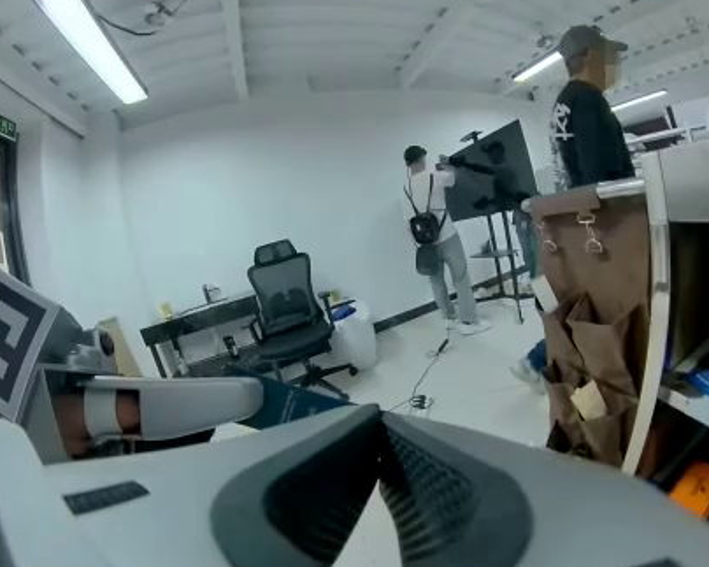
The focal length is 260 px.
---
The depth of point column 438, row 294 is 7.7 ft.
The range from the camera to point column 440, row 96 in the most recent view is 8.7 ft.
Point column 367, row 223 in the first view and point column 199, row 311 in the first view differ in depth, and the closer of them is point column 199, row 311 in the first view.
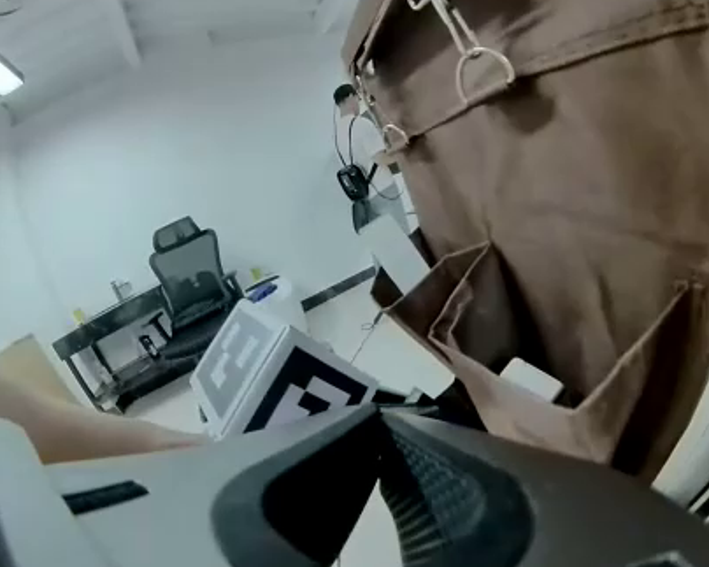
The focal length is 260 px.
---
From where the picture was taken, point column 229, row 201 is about 6.6 ft away.
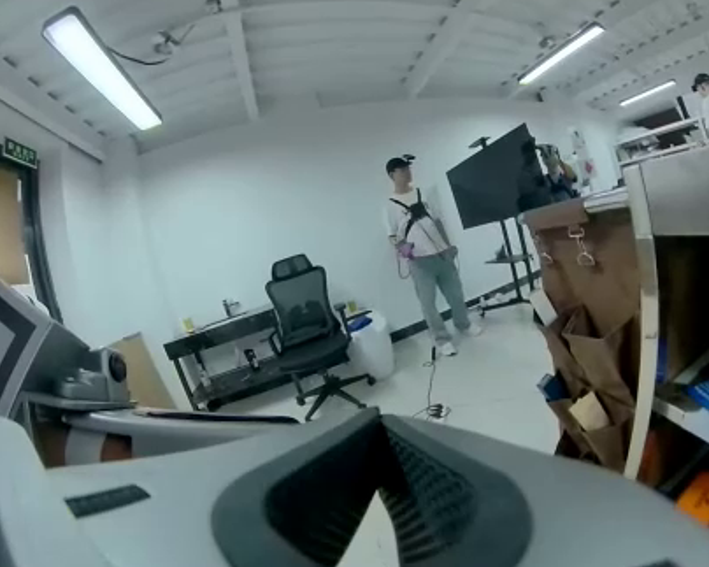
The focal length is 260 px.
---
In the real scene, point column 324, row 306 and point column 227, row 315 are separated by 3.2 ft, point to point.
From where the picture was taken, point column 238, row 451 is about 0.2 ft away.
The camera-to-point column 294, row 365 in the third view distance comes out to 5.5 ft.
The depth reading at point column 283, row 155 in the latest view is 7.9 ft.
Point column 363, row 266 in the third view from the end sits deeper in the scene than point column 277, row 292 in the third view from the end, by 1.7 ft.
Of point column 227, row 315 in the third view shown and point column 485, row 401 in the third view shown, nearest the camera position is point column 485, row 401 in the third view shown.
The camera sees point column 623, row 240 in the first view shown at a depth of 0.8 ft.
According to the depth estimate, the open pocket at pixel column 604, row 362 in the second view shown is 0.3 ft from the camera.
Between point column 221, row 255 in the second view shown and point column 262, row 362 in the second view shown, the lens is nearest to point column 262, row 362 in the second view shown.
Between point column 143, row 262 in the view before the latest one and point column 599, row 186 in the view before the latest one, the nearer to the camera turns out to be point column 599, row 186 in the view before the latest one.
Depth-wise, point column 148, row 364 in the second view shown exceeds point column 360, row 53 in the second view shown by 5.2 ft.
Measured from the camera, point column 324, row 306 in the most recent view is 7.0 ft away.
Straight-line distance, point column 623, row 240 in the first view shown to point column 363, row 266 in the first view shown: 7.6 ft.
